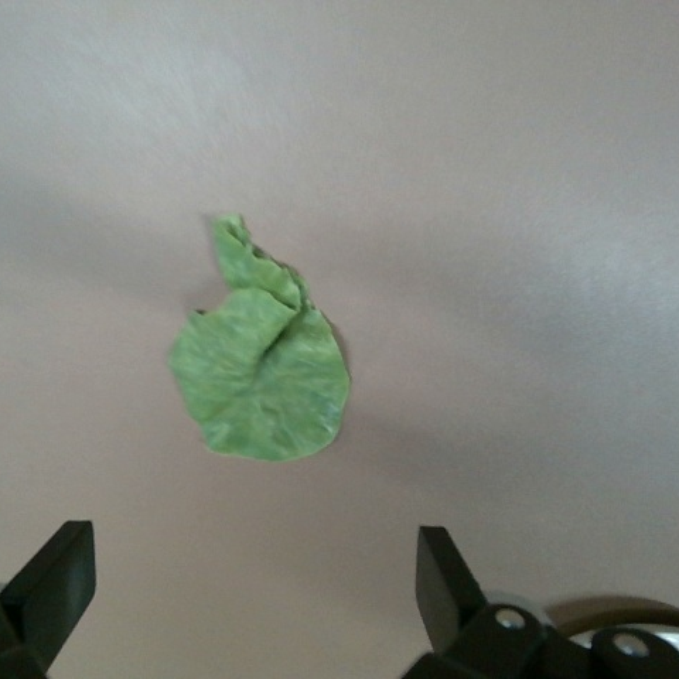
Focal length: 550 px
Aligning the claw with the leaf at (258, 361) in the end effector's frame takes 9mm left and 39mm up.
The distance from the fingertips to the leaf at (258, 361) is 164mm.
